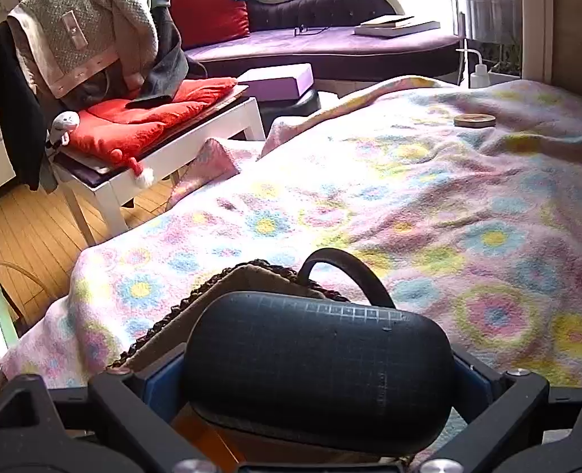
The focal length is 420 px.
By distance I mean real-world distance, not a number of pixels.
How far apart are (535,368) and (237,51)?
1530mm

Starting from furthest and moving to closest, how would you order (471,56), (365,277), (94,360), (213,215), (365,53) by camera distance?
(365,53), (471,56), (213,215), (94,360), (365,277)

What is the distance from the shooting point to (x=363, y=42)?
124.9cm

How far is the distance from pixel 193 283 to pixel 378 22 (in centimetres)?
122.2

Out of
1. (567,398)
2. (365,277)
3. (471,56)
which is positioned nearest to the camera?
(567,398)

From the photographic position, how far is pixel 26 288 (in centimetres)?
120.0

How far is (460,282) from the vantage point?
0.367 meters

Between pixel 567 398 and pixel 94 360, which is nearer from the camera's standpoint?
pixel 567 398

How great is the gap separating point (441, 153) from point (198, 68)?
2.656ft

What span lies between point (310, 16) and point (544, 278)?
1.661m

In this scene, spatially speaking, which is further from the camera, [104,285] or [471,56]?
[471,56]

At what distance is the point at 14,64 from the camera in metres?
0.803

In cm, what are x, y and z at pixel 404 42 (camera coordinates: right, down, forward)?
(34.3, -60.5, 117.9)

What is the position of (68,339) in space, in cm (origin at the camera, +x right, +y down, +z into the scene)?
(-26.1, 11.7, 43.5)

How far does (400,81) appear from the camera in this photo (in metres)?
0.829

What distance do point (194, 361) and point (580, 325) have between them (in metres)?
0.330

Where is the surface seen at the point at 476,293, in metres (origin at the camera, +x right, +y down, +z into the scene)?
(0.165, 0.050, 0.352)

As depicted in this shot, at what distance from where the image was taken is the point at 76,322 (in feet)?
1.439

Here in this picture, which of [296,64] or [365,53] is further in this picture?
[296,64]

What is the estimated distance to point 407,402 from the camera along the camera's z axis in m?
0.097

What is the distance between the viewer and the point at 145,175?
2.465 ft

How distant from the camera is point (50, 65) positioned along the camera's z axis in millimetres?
863

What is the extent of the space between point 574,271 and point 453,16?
1015 millimetres
